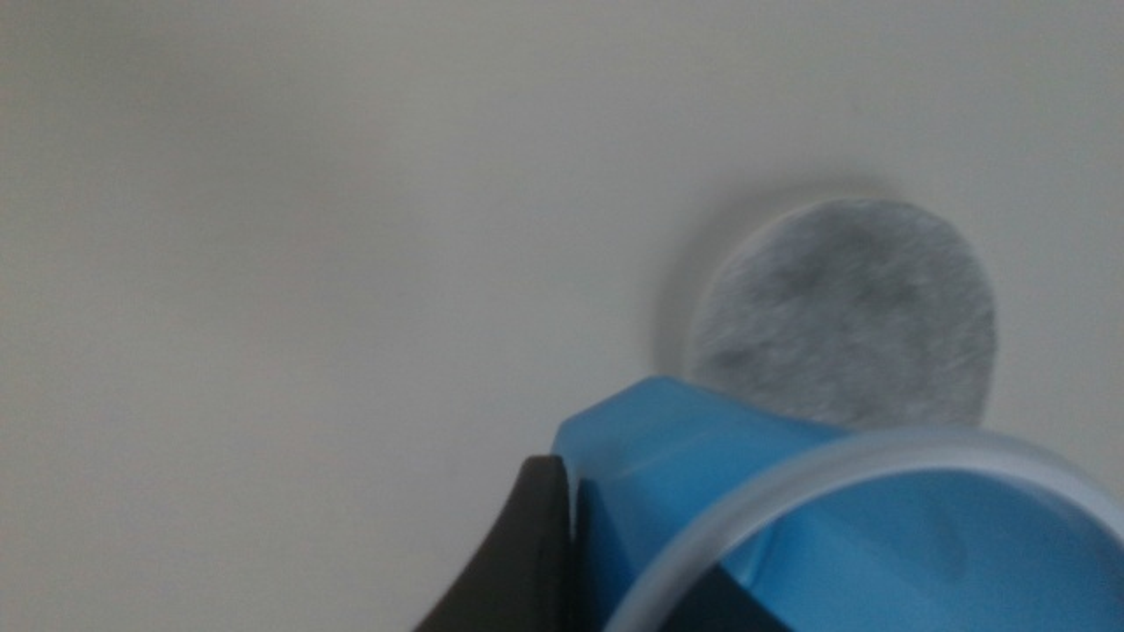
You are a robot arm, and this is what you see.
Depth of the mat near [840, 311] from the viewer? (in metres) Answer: about 0.211 m
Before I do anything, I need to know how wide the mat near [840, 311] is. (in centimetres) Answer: about 8.3 cm
